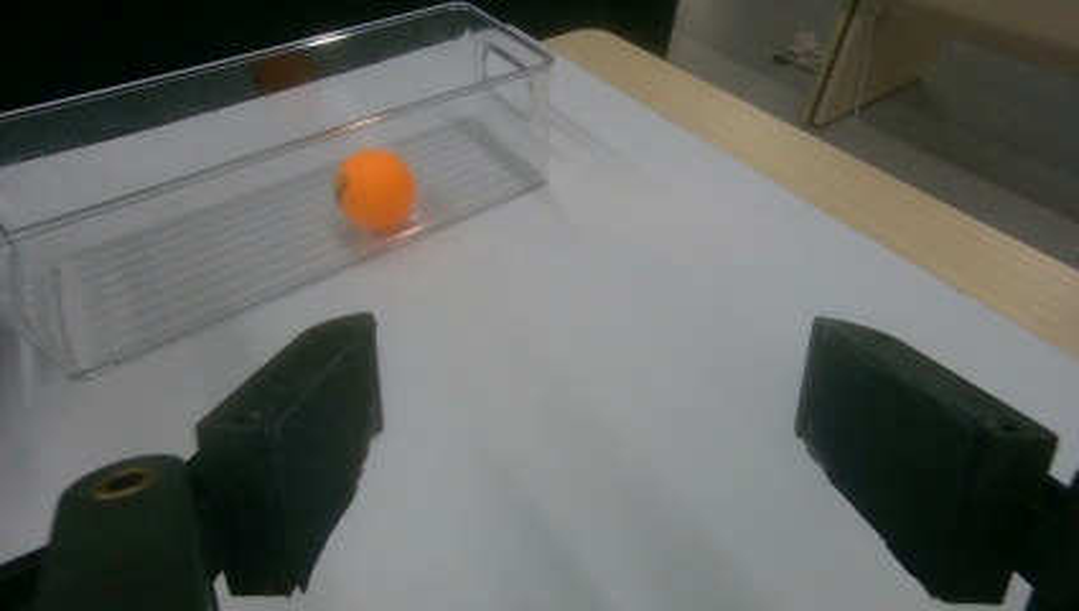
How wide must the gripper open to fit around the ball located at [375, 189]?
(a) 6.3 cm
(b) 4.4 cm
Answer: b
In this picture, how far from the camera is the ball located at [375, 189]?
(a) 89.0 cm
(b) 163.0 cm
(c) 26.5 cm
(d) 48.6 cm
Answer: c
